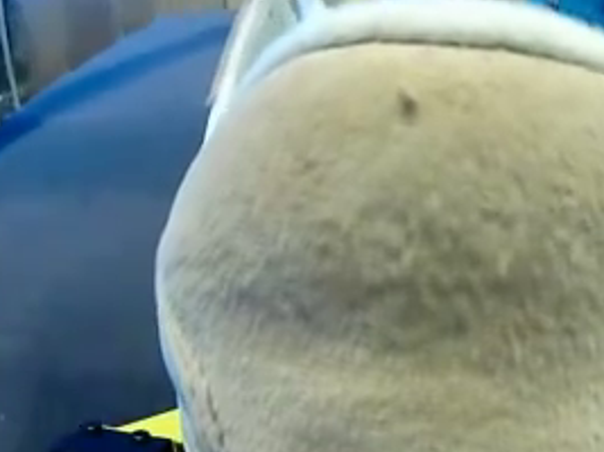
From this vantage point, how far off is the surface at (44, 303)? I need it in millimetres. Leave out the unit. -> 198
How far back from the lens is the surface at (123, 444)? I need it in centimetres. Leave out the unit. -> 7.6
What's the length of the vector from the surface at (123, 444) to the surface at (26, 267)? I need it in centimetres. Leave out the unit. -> 18.6
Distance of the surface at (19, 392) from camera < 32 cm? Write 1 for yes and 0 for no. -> 1
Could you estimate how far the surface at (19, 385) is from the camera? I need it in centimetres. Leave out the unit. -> 15.8
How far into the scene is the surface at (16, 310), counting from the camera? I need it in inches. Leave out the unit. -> 7.7
